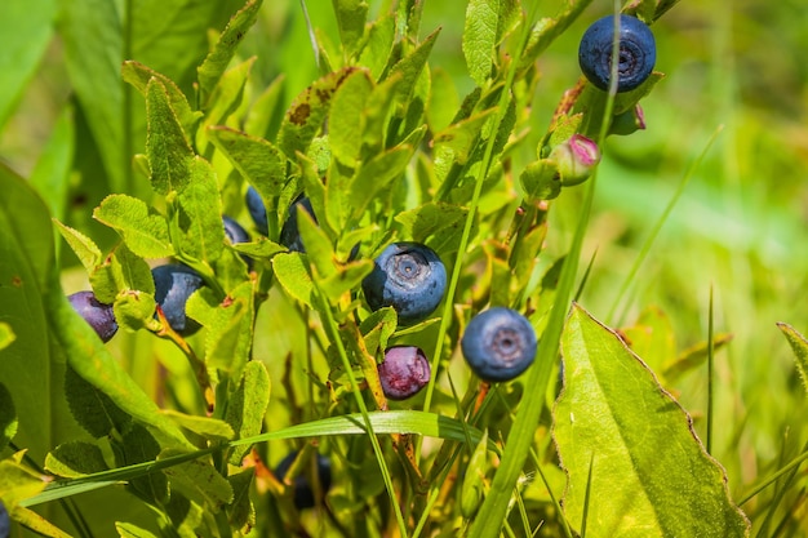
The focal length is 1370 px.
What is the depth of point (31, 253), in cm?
13.1
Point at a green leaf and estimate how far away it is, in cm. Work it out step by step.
Location: (102, 365)
Opposite edges: (45, 297), (180, 444)
Size in pixels = √((180 - 45)² + (444 - 297)²) = 200 px
True size ≈ 1.8 cm
Distance from the camera = focal length × true size / size in pixels = 1370 × 1.8 / 200 = 12.3 cm
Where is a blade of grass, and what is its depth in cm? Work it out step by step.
Location: (661, 223)
Opposite edges: (607, 319), (720, 125)
Size in pixels = √((720 - 607)² + (319 - 125)²) = 225 px
True size ≈ 2.5 cm
Distance from the camera = focal length × true size / size in pixels = 1370 × 2.5 / 225 = 15.2 cm
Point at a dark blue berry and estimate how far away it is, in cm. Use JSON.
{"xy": [629, 53], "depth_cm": 13.7}
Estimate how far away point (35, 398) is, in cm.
15.1
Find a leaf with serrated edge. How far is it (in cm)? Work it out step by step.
Location: (165, 142)
Opposite edges: (155, 79), (173, 190)
Size in pixels = √((173 - 155)² + (190 - 79)²) = 112 px
True size ≈ 1.1 cm
Distance from the camera = focal length × true size / size in pixels = 1370 × 1.1 / 112 = 13.5 cm
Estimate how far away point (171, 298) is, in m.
0.142
